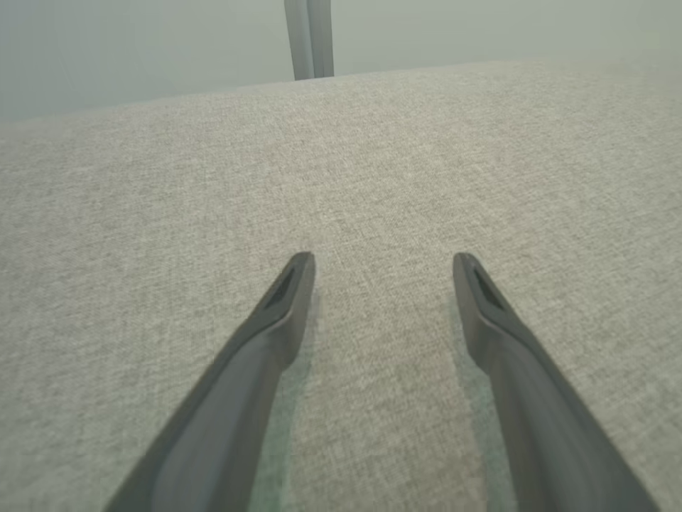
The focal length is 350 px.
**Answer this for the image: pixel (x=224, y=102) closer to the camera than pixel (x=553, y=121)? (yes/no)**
no

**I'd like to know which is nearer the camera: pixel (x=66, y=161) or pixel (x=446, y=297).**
pixel (x=446, y=297)

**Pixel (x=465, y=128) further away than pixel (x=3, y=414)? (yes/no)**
yes

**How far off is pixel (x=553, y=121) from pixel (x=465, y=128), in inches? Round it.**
roughly 2 in

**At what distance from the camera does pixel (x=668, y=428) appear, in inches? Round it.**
roughly 3 in

